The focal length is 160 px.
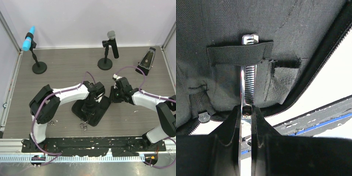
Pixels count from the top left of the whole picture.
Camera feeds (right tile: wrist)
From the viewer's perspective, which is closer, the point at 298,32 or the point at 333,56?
the point at 298,32

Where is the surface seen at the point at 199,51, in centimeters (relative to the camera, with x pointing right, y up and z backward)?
(-4.1, 2.3, -9.5)

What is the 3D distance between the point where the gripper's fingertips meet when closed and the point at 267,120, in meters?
0.079

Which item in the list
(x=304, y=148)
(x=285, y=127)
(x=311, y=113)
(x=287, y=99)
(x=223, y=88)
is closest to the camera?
(x=304, y=148)

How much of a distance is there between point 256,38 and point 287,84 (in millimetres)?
63

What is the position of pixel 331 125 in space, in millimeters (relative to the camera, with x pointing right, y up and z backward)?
(120, -68, -296)

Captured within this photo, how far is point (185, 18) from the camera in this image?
78 mm

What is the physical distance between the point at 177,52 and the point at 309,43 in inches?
3.59

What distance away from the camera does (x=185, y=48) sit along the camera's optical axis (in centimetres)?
9.1

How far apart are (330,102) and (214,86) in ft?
0.529

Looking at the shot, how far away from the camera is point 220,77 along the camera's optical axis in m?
0.120

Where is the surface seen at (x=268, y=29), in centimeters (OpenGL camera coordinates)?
(0.3, 3.6, -9.9)

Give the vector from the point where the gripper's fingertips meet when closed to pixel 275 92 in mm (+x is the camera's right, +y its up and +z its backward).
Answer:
(30, 14, -10)

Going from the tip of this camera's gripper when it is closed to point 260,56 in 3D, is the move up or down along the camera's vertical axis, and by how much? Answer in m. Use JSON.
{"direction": "up", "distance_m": 0.040}

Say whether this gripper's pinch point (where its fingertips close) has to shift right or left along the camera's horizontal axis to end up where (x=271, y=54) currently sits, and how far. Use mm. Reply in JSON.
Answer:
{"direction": "right", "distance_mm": 23}

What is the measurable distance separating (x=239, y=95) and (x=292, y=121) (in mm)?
131

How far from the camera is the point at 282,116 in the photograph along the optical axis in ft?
0.729

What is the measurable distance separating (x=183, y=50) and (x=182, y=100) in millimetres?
52

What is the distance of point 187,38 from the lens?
0.087m

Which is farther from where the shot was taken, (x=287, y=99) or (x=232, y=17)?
(x=287, y=99)

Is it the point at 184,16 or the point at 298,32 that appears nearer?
the point at 184,16

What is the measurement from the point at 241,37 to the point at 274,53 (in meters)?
0.029

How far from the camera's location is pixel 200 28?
85mm

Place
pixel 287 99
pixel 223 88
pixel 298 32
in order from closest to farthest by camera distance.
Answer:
pixel 298 32, pixel 223 88, pixel 287 99

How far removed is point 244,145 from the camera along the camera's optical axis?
285mm

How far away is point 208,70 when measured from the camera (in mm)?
111

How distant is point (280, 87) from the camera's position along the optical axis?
0.153 m
